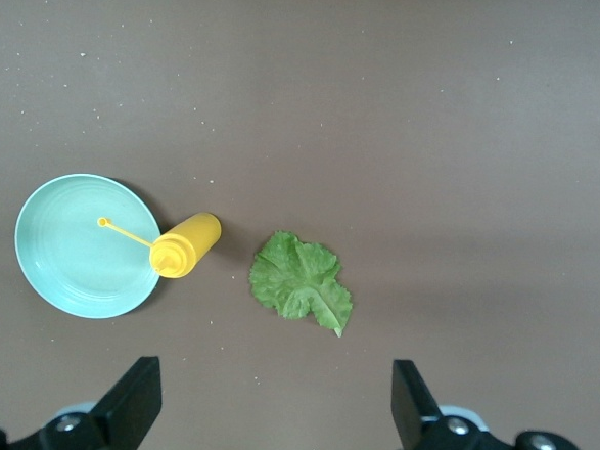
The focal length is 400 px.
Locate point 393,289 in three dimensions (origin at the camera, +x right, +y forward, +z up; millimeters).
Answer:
(131, 554, -91)

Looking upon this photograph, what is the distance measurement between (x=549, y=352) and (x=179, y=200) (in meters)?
0.57

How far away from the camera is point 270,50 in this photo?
0.50m

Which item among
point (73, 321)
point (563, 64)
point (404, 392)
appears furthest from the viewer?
point (73, 321)

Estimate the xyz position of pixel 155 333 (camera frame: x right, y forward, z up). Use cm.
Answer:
(-20.9, 57.6, -15.8)

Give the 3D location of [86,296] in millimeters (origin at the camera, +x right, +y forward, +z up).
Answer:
(-301, 557, -100)

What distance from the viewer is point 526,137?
1.673 feet

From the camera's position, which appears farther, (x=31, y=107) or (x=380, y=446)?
(x=380, y=446)

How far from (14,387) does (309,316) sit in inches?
18.06

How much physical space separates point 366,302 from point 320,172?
0.19m

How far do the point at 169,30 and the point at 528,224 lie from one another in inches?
21.15

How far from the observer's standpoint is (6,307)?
0.57 meters

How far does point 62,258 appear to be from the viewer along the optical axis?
552 millimetres

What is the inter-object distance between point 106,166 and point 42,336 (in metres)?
0.28

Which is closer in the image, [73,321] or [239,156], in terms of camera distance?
[239,156]

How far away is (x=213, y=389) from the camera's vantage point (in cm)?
59.0

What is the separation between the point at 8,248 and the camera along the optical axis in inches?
21.93

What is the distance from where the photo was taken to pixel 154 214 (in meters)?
0.54

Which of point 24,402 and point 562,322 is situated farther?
point 24,402

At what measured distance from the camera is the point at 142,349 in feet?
1.91

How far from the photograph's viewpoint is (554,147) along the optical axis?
1.679ft

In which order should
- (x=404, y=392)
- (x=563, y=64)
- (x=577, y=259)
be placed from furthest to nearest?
(x=577, y=259)
(x=563, y=64)
(x=404, y=392)

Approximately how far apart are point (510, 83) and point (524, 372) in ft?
1.35
